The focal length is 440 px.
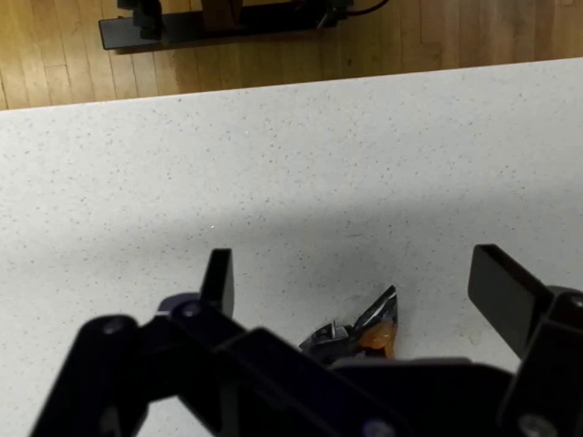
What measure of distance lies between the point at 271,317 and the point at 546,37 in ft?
4.368

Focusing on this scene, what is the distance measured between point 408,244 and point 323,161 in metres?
0.131

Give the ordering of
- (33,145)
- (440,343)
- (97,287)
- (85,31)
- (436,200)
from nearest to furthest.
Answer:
(33,145)
(97,287)
(436,200)
(440,343)
(85,31)

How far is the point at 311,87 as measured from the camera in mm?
432

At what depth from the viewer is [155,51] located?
1188 millimetres

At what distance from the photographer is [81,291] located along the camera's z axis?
441 millimetres

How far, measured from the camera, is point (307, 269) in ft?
1.553

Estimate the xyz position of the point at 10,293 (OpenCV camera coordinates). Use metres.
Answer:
(-0.282, 0.075, 0.430)

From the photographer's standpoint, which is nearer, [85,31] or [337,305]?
[337,305]

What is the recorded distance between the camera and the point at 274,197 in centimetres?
45.0

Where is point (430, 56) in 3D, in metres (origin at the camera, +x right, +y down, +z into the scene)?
(0.404, -0.471, 1.307)

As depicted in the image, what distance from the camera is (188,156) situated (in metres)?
0.428

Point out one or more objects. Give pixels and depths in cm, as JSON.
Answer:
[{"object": "packet", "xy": [373, 337], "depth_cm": 46.5}]

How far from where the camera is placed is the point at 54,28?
1.136 meters

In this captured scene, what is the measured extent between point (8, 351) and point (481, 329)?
514mm

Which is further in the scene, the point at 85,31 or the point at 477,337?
the point at 85,31

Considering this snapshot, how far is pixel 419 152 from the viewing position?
0.464m

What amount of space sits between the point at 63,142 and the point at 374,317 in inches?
13.68
